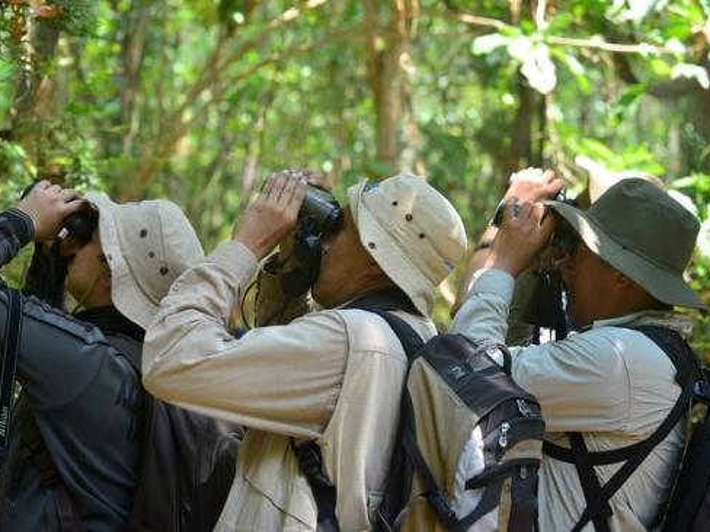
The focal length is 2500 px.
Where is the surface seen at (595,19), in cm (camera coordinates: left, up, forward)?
(-148, 151, 1531)

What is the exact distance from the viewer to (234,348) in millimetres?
5642

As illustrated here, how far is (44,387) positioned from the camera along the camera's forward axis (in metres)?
6.22

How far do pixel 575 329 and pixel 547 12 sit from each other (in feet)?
28.3

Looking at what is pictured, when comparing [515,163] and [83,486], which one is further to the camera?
[515,163]

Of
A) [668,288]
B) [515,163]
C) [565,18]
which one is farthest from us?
[515,163]

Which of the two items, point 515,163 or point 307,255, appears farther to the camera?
point 515,163

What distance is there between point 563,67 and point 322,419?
48.4 ft

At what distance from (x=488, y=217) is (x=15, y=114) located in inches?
458

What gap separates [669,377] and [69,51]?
11138mm

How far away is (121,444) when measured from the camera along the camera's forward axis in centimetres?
641

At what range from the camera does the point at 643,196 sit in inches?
279

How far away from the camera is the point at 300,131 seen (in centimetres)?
2669

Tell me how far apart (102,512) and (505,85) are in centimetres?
1399

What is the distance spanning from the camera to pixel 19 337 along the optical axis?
6.21m

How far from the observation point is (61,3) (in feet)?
31.0

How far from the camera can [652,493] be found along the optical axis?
6392 millimetres

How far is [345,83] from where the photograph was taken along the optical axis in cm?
2483

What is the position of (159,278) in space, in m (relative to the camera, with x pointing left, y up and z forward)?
(0.54, -0.03, 6.85)

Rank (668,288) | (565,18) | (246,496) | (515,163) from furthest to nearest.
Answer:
(515,163) → (565,18) → (668,288) → (246,496)

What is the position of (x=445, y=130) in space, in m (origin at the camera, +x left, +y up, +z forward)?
(-0.82, 1.22, 22.43)

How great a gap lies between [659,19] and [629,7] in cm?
296

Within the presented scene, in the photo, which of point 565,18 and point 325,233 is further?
point 565,18
